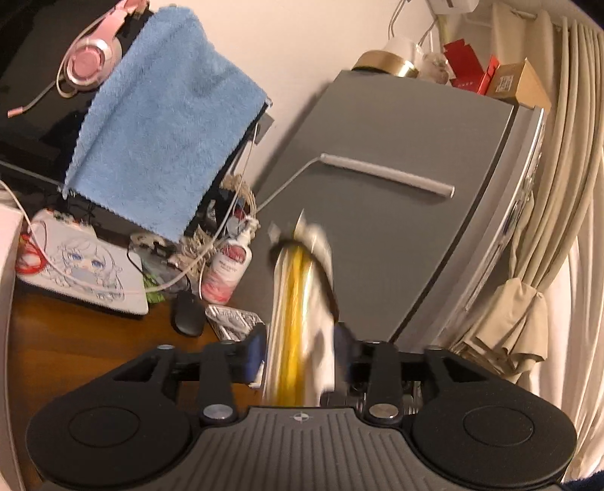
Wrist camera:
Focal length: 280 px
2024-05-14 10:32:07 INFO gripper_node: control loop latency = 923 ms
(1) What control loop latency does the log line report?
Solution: The log line reports a control loop latency of 923 ms.
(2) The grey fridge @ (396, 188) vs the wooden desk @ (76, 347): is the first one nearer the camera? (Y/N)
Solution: N
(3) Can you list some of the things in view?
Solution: Headphones, blue cloth, computer mouse, bottle, curtain
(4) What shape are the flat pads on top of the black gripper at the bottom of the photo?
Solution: Round
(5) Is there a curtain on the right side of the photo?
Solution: Yes, a beige curtain hangs on the right side.
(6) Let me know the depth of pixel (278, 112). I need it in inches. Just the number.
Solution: 27.3
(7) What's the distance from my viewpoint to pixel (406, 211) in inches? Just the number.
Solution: 18.1
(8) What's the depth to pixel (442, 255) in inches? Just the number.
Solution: 16.2
